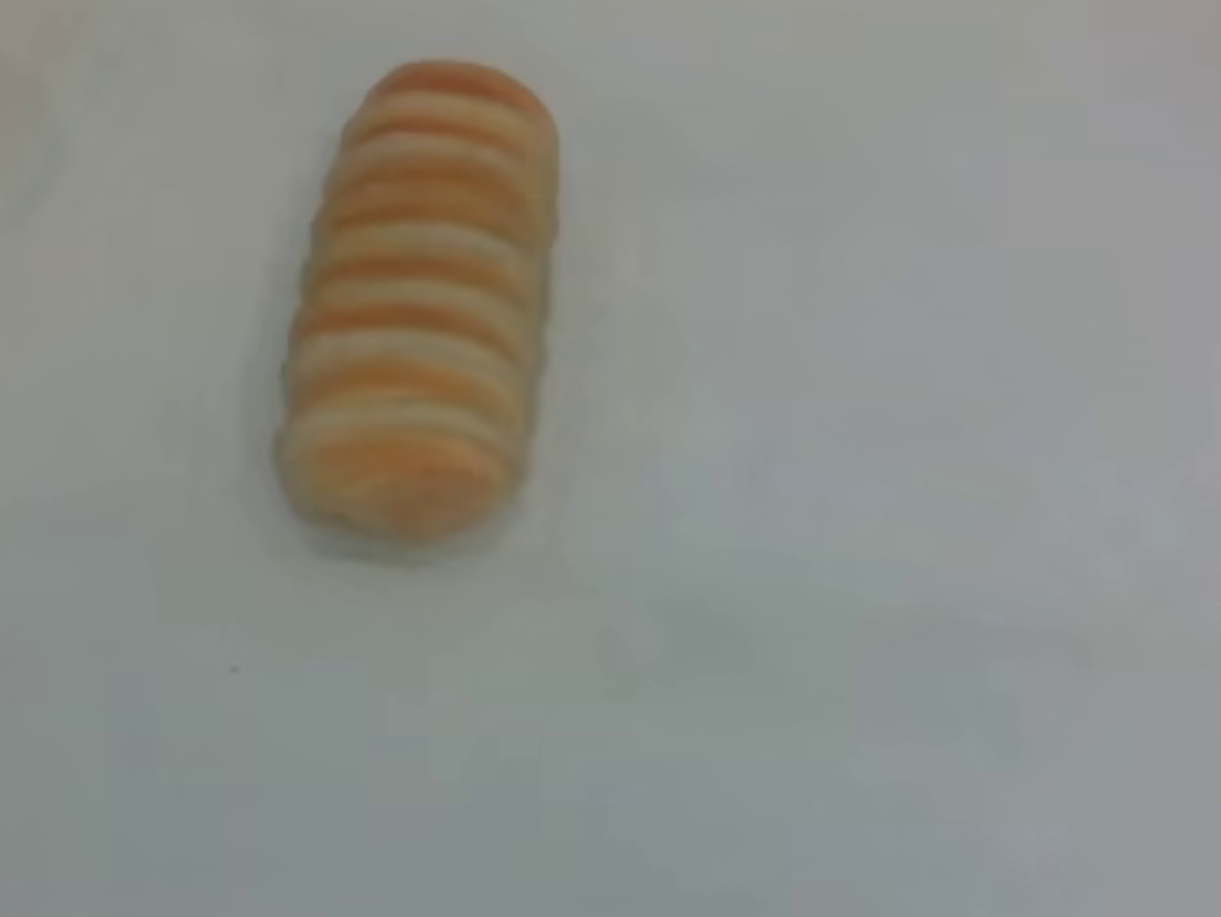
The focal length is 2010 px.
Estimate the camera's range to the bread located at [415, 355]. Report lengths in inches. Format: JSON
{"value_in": 18.7}
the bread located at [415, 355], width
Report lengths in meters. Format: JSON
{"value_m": 0.059}
